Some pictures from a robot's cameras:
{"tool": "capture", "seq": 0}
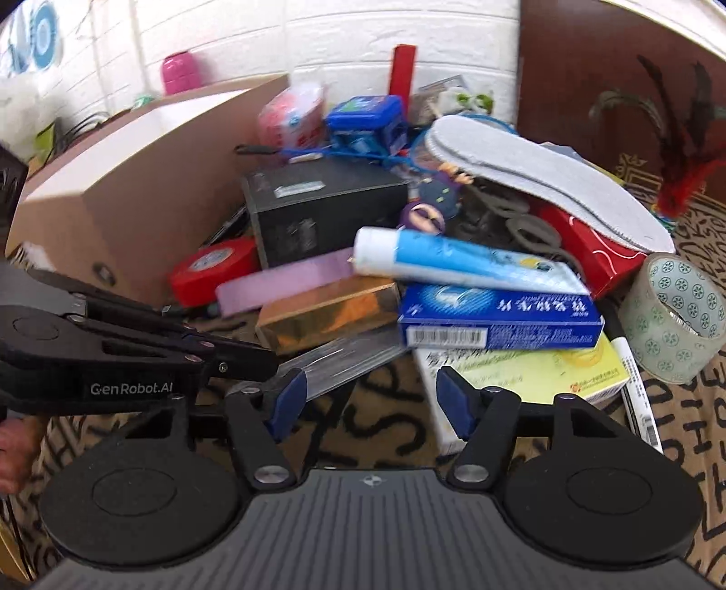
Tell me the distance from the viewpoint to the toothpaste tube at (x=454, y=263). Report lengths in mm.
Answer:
176 mm
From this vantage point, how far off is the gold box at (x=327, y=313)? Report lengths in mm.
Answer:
185 mm
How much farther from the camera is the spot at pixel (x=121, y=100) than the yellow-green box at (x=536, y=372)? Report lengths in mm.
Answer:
325 mm
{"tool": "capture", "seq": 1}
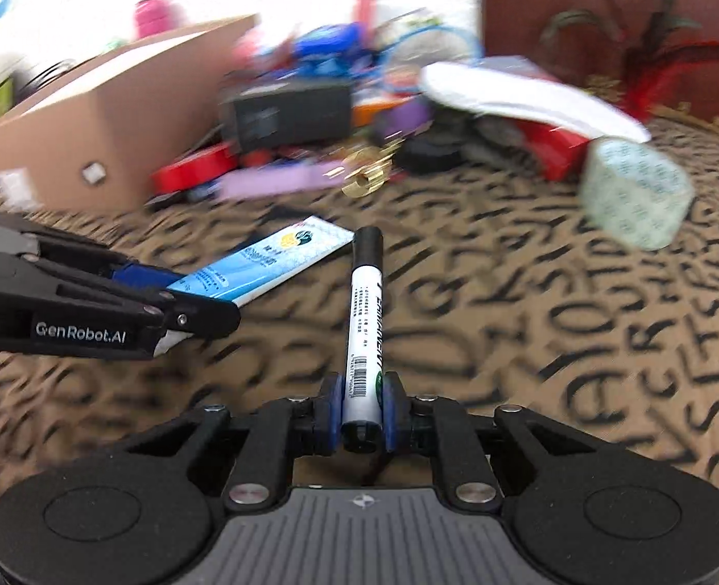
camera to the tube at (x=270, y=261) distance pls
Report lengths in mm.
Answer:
214 mm
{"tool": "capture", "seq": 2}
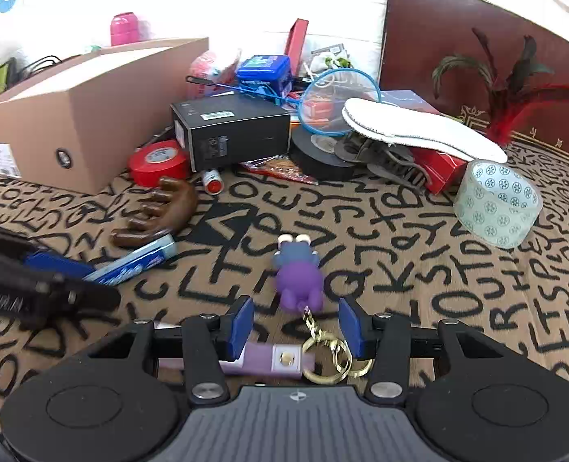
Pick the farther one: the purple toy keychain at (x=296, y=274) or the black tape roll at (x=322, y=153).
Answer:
the black tape roll
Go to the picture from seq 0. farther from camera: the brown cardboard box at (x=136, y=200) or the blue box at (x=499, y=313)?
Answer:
the brown cardboard box
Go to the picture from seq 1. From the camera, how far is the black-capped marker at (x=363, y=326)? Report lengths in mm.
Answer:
151 mm
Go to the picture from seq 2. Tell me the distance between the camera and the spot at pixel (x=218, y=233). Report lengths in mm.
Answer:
234 mm
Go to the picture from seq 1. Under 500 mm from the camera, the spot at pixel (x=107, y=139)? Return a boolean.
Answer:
true
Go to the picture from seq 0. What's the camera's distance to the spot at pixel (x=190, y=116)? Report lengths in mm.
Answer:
400 mm
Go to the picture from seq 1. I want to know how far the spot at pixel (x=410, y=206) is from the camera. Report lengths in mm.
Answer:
260 mm
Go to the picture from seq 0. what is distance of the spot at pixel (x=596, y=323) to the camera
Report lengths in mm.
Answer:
147 mm
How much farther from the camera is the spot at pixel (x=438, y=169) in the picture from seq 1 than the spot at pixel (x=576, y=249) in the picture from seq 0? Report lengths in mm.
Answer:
93 mm
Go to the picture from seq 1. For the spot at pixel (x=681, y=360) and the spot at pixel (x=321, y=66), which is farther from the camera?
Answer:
the spot at pixel (x=321, y=66)
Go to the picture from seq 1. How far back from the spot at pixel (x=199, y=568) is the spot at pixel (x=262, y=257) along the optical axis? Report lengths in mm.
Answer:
176 mm
